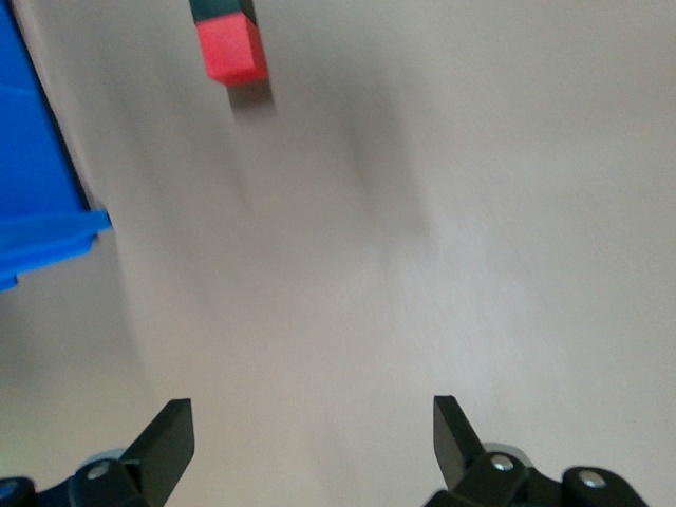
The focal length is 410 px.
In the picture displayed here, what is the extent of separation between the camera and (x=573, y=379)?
32.3cm

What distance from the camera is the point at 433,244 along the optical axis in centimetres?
31.7

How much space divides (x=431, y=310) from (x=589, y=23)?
0.748 ft

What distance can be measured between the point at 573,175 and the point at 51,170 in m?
0.396

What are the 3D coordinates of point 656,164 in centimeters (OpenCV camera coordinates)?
(22.2, -6.4, 28.4)

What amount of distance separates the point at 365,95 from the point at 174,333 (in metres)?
0.259

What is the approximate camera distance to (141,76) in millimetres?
322

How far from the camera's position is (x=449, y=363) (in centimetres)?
33.5

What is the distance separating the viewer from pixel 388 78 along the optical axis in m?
0.297

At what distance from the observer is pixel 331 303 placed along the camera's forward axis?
0.338 m

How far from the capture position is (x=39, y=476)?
0.421 meters

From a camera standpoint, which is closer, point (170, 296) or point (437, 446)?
point (437, 446)

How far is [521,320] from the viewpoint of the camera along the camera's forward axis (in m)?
0.319

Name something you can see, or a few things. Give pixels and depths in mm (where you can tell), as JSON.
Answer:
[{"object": "black cube", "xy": [222, 8]}, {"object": "red cube", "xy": [232, 51], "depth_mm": 267}]

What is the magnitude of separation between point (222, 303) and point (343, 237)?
0.398ft

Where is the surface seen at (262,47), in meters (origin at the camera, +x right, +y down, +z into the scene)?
(-0.058, -0.154, 0.300)

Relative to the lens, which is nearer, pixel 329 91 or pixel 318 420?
pixel 329 91

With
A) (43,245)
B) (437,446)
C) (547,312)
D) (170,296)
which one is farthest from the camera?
(170,296)
